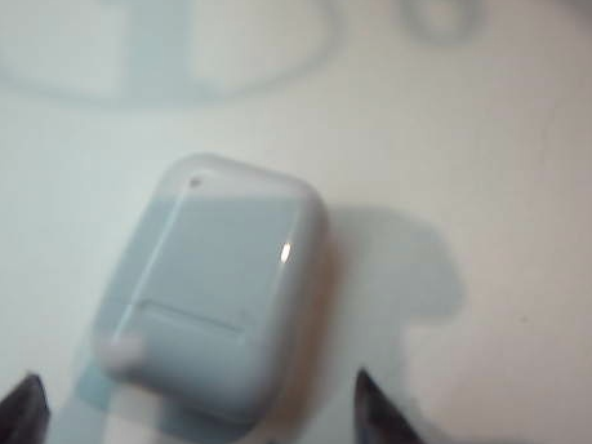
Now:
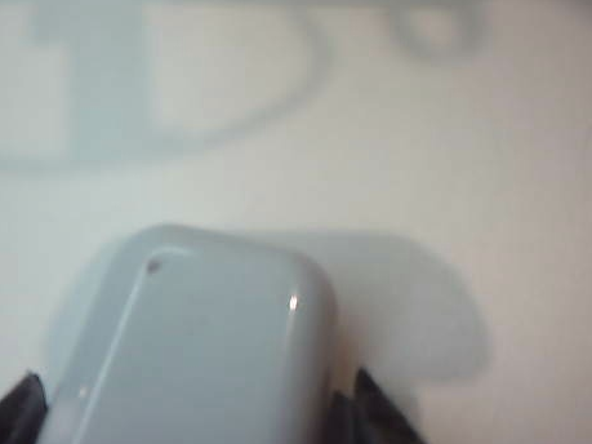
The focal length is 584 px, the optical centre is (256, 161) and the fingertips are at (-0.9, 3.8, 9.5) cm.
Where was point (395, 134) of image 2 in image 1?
[392, 103]
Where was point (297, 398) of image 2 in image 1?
[295, 285]
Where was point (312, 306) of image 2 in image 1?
[310, 219]
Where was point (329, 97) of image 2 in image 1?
[341, 67]
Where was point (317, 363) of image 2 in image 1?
[311, 259]
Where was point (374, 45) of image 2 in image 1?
[384, 26]
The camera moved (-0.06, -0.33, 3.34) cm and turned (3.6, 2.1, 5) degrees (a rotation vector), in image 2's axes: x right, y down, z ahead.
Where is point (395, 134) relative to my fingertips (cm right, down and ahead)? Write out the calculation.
Same point in image 1: (392, 103)
Lens distortion: small
With the camera's turn undone = (392, 103) rotated by (-3.6, -2.1, -5) degrees = (365, 130)
Disparity in x = 365 − 395 = -30 px
Pixels from centre = 365 − 256 = 109 px
Depth = (focal length × move right − pixels from centre × move ahead) / disparity = (584 × (-0.06) − 109 × 3.34) / (-30) = (-35.04 − 364.06) / (-30) = -399.1 / (-30) = 13.3 cm
Right of the camera = (x − centre x) × depth / focal length = (395 − 256) × 13.3 / 584 = 3.2 cm
Down from the camera = (y − centre y) × depth / focal length = (134 − 161) × 13.3 / 584 = -0.6 cm
From the fingertips = (right, down, depth) − fingertips = (3.2, -0.6, 13.3) − (-0.9, 3.8, 9.5) = (4.1, -4.4, 3.8) cm
Would the fingertips close on that exact spot? no
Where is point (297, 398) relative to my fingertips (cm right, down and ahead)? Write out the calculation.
Same point in image 1: (295, 285)
Lens distortion: small
With the camera's turn undone = (295, 285) rotated by (-3.6, -2.1, -5) degrees = (286, 321)
Disparity in y = 321 − 398 = -77 px
Pixels from centre = 321 − 161 = 160 px
Depth = (focal length × move down − pixels from centre × move ahead) / disparity = (584 × (-0.33) − 160 × 3.34) / (-77) = (-192.72 − 534.4) / (-77) = -727.12 / (-77) = 9.4 cm
Right of the camera = (x − centre x) × depth / focal length = (297 − 256) × 9.4 / 584 = 0.7 cm
Down from the camera = (y − centre y) × depth / focal length = (398 − 161) × 9.4 / 584 = 3.8 cm
From the fingertips = (right, down, depth) − fingertips = (0.7, 3.8, 9.4) − (-0.9, 3.8, 9.5) = (1.6, 0.0, -0.1) cm
Would the fingertips close on that exact spot? yes
